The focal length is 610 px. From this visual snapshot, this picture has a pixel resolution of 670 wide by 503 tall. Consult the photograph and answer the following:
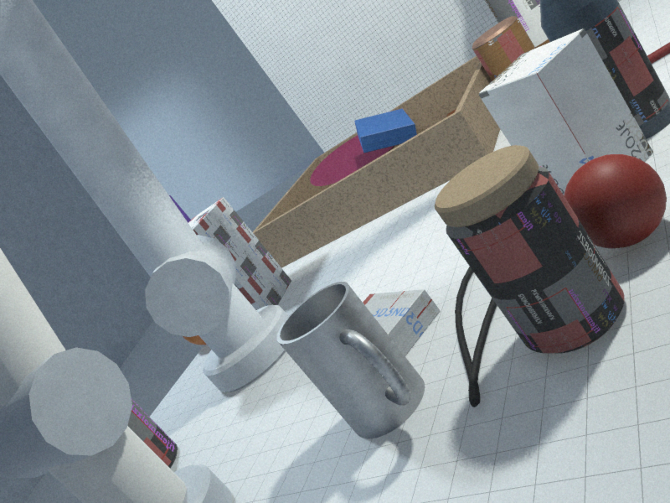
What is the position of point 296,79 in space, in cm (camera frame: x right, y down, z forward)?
(-8.5, -37.5, 132.9)

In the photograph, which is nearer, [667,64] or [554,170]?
[554,170]

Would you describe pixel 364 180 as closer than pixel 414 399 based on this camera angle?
No

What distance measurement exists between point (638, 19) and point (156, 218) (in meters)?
0.728

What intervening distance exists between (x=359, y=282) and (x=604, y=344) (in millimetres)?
379

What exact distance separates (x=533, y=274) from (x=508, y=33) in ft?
1.972

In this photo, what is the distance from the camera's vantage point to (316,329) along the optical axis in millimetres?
412

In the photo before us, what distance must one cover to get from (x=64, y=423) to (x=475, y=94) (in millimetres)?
659

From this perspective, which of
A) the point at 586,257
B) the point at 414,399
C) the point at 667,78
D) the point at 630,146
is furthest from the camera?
the point at 667,78

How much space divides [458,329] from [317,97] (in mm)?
951

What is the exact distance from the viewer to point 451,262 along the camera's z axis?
606mm

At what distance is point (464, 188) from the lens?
37.4 centimetres

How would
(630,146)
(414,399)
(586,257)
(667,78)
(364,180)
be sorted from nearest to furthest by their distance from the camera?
1. (586,257)
2. (414,399)
3. (630,146)
4. (667,78)
5. (364,180)

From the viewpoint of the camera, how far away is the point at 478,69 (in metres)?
0.910

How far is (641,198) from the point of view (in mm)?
401

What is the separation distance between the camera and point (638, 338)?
358mm

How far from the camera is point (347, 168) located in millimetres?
1038

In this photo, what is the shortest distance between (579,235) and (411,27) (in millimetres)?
925

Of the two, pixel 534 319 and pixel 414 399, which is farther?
pixel 414 399

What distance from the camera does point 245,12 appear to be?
1.286m

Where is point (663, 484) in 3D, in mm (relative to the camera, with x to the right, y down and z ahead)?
(148, 105, 274)

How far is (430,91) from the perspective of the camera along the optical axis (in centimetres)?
106.4

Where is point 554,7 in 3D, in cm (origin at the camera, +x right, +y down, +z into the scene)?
(19.1, -21.2, 53.2)
